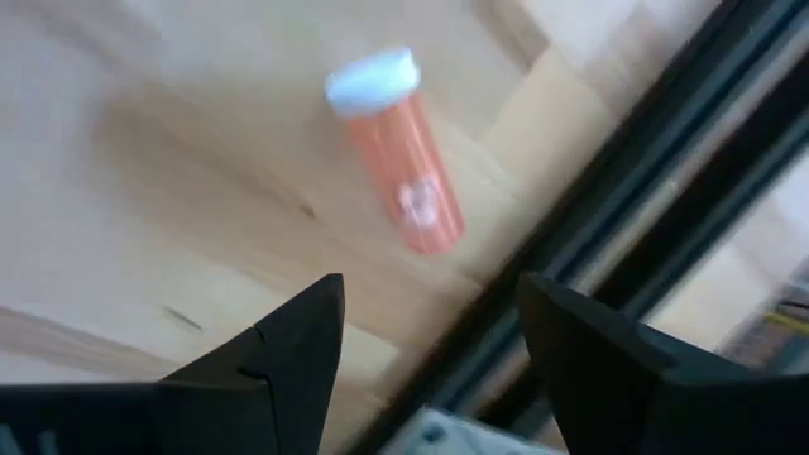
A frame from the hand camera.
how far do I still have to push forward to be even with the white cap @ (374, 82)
3.5 cm

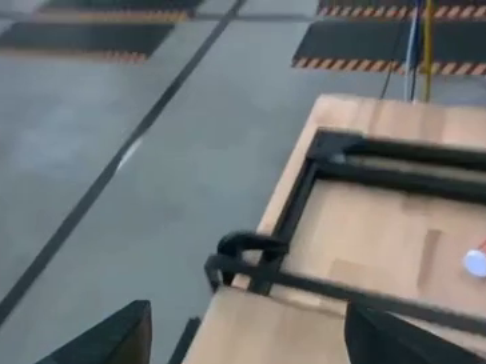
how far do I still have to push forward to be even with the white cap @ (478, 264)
30.6 cm

